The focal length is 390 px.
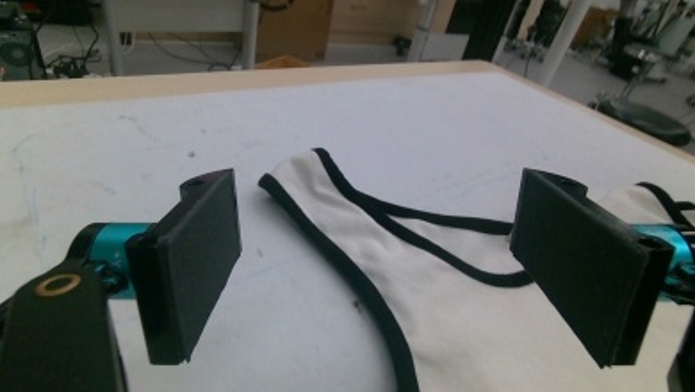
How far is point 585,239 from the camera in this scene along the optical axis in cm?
8.2

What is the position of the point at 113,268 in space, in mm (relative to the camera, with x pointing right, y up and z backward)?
(-46, -14, -75)

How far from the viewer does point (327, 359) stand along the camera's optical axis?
16.6 cm

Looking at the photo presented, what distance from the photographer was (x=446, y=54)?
2212 millimetres

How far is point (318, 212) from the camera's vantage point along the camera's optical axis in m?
0.24

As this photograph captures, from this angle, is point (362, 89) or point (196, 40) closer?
point (362, 89)

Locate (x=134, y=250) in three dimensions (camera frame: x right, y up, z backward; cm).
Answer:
(-3.7, -1.0, -6.7)

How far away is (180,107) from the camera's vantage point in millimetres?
312

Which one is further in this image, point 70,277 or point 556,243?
point 556,243

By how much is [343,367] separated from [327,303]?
0.107ft

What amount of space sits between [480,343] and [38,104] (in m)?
0.33

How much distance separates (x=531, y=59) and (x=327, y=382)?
2823mm

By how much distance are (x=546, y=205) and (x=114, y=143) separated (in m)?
0.26

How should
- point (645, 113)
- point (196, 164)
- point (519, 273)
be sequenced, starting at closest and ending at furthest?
point (519, 273), point (196, 164), point (645, 113)

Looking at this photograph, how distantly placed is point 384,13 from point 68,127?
284.4 centimetres

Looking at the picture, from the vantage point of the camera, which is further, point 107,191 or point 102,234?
point 107,191

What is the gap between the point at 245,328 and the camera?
168mm

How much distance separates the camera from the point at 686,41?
134.58 inches

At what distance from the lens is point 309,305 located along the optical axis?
0.18 metres

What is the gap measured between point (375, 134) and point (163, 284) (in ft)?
0.95

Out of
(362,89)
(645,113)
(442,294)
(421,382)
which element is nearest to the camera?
(421,382)

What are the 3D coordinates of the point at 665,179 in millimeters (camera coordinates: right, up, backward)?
(333, 18, -406)

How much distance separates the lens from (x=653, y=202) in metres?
0.33
